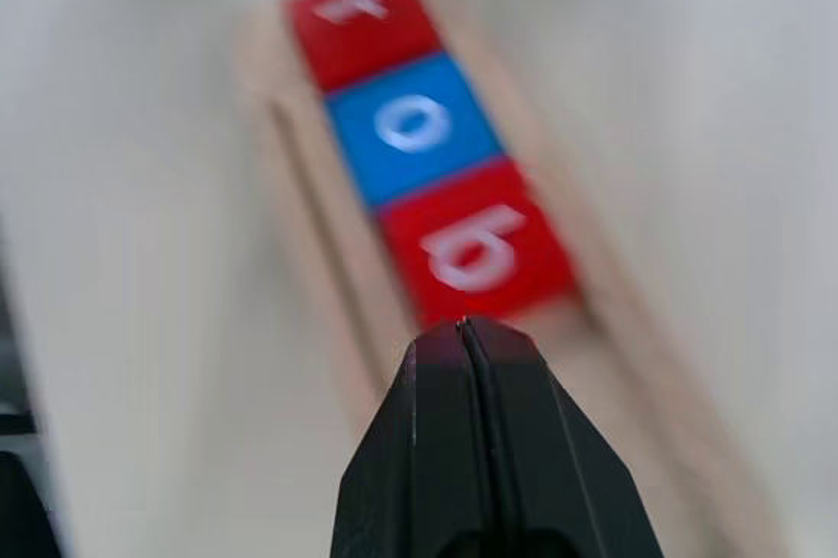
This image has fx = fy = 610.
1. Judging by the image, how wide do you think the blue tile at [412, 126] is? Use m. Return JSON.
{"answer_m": 0.031}
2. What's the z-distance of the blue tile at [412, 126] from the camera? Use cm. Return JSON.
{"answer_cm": 13.5}
